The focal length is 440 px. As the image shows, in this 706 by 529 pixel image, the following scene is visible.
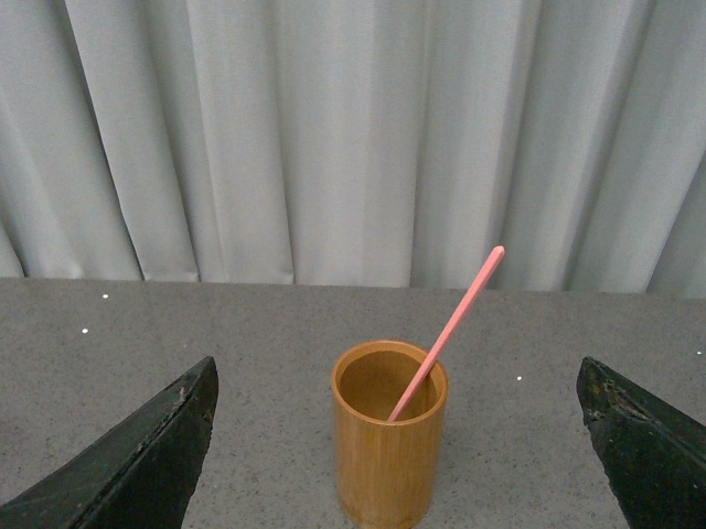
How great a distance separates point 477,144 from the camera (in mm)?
550

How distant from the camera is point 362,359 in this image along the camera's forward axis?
1.068 feet

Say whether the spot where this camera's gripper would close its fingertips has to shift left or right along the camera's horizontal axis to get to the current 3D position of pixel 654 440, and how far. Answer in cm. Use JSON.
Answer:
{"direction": "right", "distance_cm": 4.6}

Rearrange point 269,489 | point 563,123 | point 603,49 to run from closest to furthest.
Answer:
point 269,489 → point 603,49 → point 563,123

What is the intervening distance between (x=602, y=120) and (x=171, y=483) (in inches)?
23.64

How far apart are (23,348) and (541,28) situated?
2.370 feet

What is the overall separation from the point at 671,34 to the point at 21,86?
2.465 ft

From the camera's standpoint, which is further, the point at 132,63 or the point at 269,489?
the point at 132,63

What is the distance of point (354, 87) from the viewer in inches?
19.78

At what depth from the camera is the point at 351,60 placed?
488 mm

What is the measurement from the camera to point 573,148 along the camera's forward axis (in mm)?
553

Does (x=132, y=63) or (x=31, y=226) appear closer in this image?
(x=132, y=63)

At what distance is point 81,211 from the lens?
0.592 m

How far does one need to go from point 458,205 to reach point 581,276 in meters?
0.249

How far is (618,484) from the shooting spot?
86 mm

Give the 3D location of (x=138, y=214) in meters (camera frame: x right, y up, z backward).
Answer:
(-0.286, 0.074, -0.582)

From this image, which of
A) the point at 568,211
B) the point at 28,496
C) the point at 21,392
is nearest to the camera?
the point at 28,496

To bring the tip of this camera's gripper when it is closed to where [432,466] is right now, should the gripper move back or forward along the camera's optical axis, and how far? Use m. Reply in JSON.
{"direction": "forward", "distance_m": 0.224}

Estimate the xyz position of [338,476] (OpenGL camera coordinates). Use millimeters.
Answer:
(-12, -164, -346)

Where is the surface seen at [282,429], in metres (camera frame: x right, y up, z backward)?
(-0.068, -0.154, -0.424)

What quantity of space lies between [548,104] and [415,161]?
18.1 cm

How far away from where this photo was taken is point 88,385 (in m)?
0.473

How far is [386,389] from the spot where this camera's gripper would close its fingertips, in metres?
0.263

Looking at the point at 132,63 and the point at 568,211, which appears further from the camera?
the point at 568,211

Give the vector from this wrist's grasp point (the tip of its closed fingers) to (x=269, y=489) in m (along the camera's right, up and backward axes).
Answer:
(-0.079, -0.164, -0.270)

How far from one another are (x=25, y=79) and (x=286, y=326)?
0.416m

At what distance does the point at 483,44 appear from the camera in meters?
0.494
